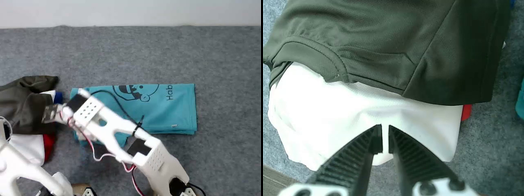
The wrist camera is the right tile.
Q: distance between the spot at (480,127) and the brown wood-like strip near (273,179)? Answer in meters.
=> 1.299
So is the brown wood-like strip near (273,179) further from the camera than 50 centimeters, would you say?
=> yes
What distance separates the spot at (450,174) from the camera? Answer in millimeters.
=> 85
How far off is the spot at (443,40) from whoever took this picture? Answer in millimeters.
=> 157
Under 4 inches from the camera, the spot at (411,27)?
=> no
